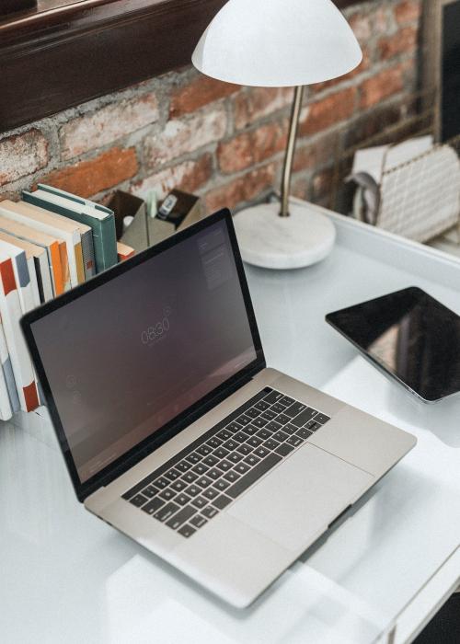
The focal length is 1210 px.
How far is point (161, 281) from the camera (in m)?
1.553
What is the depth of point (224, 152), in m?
2.079
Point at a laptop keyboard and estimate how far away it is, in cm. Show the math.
Position in the image: (225, 461)
Endpoints: (146, 512), (306, 406)
Size in pixels = sqrt((306 - 146)**2 + (512 - 406)**2) = 192 px
Physical size ~ 24.1 cm
Depth = focal length * physical size / size in pixels = 1210 * 24.1 / 192 = 151.9 cm
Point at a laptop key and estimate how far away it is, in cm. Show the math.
Position in the image: (252, 476)
Endpoints: (214, 504), (279, 455)
Size in pixels = sqrt((279 - 214)**2 + (504 - 455)**2) = 81 px
Physical size ~ 10.0 cm
Depth = focal length * physical size / size in pixels = 1210 * 10.0 / 81 = 149.4 cm
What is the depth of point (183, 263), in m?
1.576
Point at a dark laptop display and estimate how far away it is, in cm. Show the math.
Position in the image: (144, 345)
Endpoints: (63, 431), (233, 249)
Size in pixels = sqrt((233 - 63)**2 + (431 - 249)**2) = 249 px
Physical size ~ 31.5 cm
Depth = focal length * physical size / size in pixels = 1210 * 31.5 / 249 = 153.1 cm
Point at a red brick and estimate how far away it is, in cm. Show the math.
Position in the image: (108, 124)
Endpoints: (61, 145), (157, 102)
Size in pixels = sqrt((157 - 61)**2 + (145 - 102)**2) = 105 px
Physical size ~ 15.8 cm
Depth = focal length * physical size / size in pixels = 1210 * 15.8 / 105 = 182.1 cm
